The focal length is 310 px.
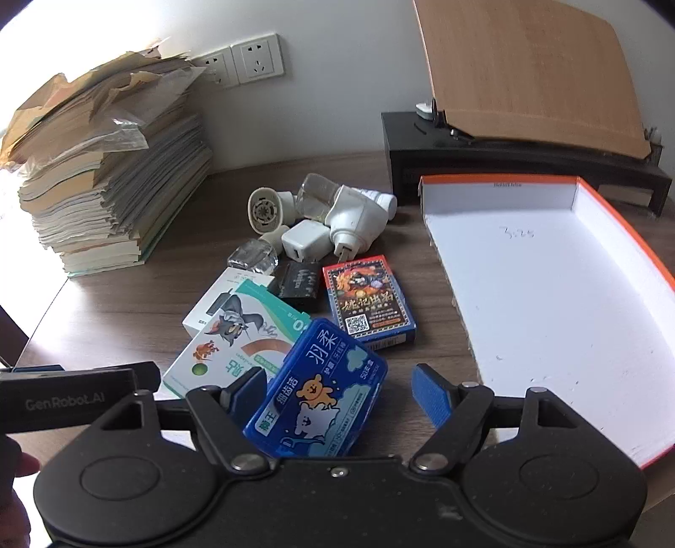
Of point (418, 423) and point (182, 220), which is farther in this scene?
point (182, 220)

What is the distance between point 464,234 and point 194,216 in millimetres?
391

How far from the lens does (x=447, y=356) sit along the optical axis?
0.225 m

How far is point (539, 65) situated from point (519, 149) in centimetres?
16.0

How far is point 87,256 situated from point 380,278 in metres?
0.441

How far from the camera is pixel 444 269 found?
28.9 centimetres

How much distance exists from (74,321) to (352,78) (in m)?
0.573

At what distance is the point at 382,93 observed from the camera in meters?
0.454

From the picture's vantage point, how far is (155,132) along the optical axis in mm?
391

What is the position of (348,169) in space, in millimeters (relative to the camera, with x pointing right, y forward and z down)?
(14, 477, -202)

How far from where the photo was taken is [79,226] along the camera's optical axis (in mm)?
315

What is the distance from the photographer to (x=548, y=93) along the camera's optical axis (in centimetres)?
29.3

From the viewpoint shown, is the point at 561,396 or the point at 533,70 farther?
the point at 533,70

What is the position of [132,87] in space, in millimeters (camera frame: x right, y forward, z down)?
(-248, 252, -250)

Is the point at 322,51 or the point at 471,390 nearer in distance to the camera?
the point at 471,390

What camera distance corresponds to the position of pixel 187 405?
82 millimetres

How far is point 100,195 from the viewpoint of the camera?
286 millimetres
